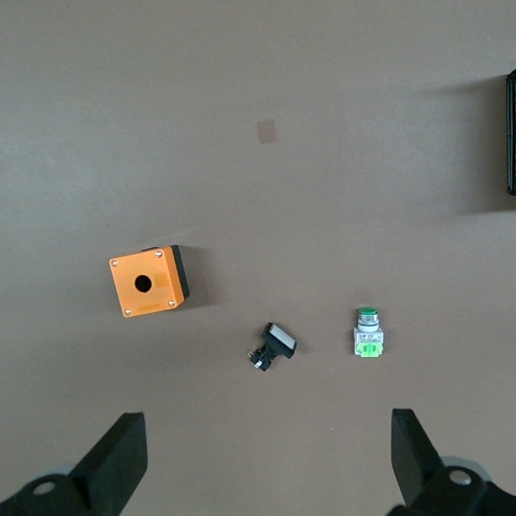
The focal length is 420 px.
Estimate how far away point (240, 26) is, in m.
0.534
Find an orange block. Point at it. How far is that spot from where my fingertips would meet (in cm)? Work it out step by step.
Where the fingertips would meet: at (271, 420), depth ≈ 16.4 cm
Orange block: at (149, 280), depth ≈ 52.5 cm
Ahead = object depth − fingertip depth = 52.5 − 16.4 = 36.1 cm
Right of the fingertips ≈ -17.6 cm
Down from the fingertips ≈ -4.0 cm
Distance = √(ahead² + right² + down²) = √(36.1² + (-17.6)² + (-4.0)²) = 40.4 cm
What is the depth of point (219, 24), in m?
0.533
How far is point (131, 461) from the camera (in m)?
0.137
